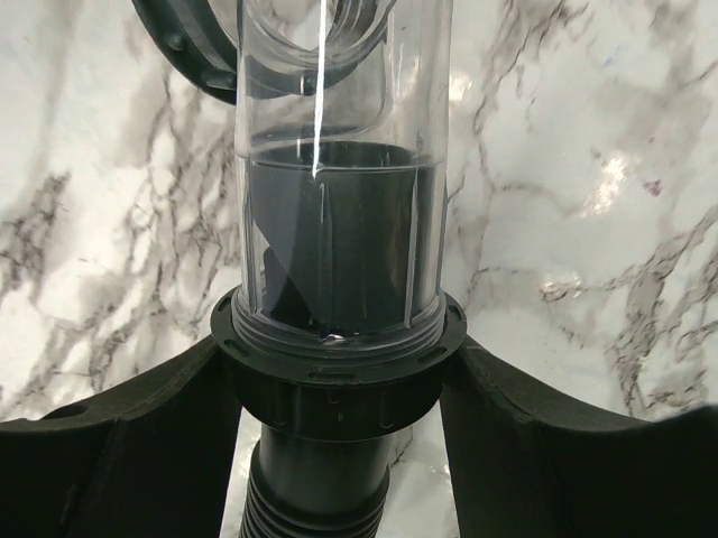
how far away is the spot at pixel (x=551, y=284) from the camera in this shot
=> 21.2 centimeters
Which one's nearer, the spot at pixel (x=20, y=133) or the spot at pixel (x=375, y=280)?
=> the spot at pixel (x=375, y=280)
From the camera's point of view, which is nearer: the spot at pixel (x=445, y=430) or the spot at pixel (x=209, y=426)?
=> the spot at pixel (x=209, y=426)
Give me the depth of the spot at pixel (x=468, y=407).
=> 10.3 centimeters
Now find how far the spot at pixel (x=468, y=407) is from the spot at pixel (x=20, y=133).
=> 27.7 centimeters
Please estimate how far the spot at pixel (x=209, y=426) lies from the spot at pixel (x=551, y=284).
=> 17.0 centimeters
Work out how far the spot at pixel (x=458, y=450) is from the camera's viewpoint.
=> 11.2 centimeters
